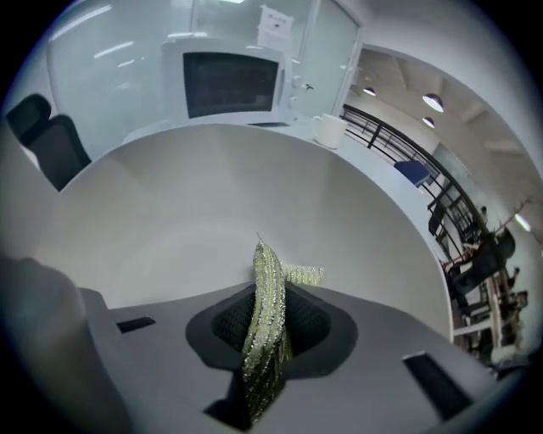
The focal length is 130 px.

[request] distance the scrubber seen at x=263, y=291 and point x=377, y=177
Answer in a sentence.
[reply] The Euclidean distance from the scrubber seen at x=263, y=291 to point x=377, y=177 measures 42.0 cm.
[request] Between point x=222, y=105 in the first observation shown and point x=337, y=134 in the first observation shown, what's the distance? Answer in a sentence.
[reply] Point x=222, y=105 in the first observation shown and point x=337, y=134 in the first observation shown are 34.0 cm apart.
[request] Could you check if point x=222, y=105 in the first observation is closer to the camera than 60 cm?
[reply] Yes
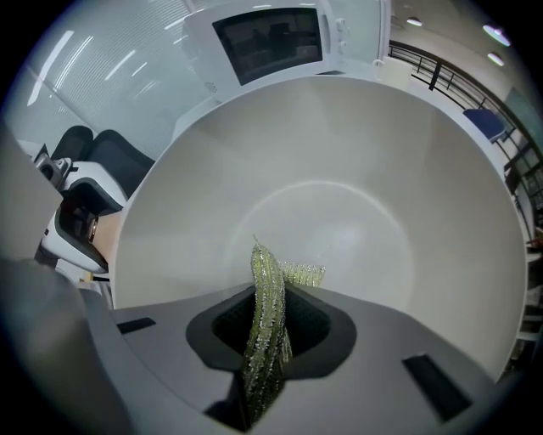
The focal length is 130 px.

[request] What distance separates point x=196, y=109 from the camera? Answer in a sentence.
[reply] The z-distance from the camera to point x=196, y=109 is 39.1 cm.
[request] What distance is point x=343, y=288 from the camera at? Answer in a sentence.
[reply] The z-distance from the camera to point x=343, y=288 is 10.2 cm.
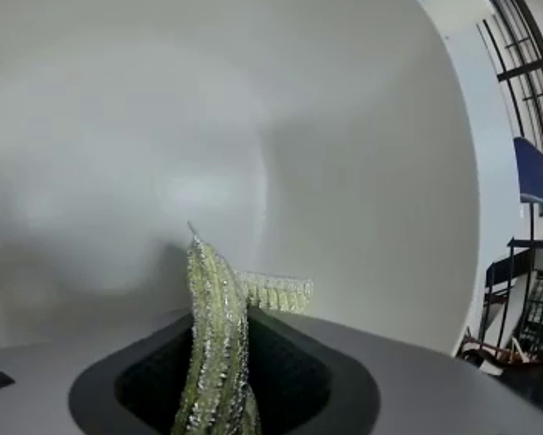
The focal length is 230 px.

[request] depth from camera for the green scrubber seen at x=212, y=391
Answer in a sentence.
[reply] Along the camera's viewing axis, the green scrubber seen at x=212, y=391 is 7.6 cm out.
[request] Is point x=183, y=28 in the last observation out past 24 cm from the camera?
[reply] No
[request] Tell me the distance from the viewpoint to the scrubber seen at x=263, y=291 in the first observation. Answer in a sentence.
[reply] From where the picture was taken, the scrubber seen at x=263, y=291 in the first observation is about 8.1 cm away.
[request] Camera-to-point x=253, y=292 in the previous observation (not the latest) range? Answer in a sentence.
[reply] From the lens, point x=253, y=292 in the previous observation (not the latest) is about 8.4 cm away.
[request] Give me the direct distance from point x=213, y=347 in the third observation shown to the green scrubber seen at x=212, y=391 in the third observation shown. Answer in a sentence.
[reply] In the real scene, point x=213, y=347 in the third observation shown and the green scrubber seen at x=212, y=391 in the third observation shown are separated by 1.7 cm, point to point.
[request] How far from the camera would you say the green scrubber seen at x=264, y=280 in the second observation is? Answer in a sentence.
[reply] From the look of it, the green scrubber seen at x=264, y=280 in the second observation is 8.6 cm from the camera.
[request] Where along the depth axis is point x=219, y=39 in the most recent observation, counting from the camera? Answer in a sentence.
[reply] The camera sees point x=219, y=39 in the most recent observation at a depth of 10.6 cm.
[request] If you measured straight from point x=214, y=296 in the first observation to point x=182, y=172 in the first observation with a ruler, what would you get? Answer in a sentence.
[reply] Between point x=214, y=296 in the first observation and point x=182, y=172 in the first observation, the distance is 12.5 cm.
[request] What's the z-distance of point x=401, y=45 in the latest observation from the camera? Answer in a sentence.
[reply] The picture puts point x=401, y=45 in the latest observation at a depth of 8.9 cm.
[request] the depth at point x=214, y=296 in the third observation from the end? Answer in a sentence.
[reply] Point x=214, y=296 in the third observation from the end sits 7.2 cm from the camera.
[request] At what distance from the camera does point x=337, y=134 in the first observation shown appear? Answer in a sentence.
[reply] Looking through the camera, point x=337, y=134 in the first observation shown is about 33.1 cm away.
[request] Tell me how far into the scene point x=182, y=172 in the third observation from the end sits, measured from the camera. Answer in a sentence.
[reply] In camera coordinates, point x=182, y=172 in the third observation from the end has a depth of 11.8 cm.
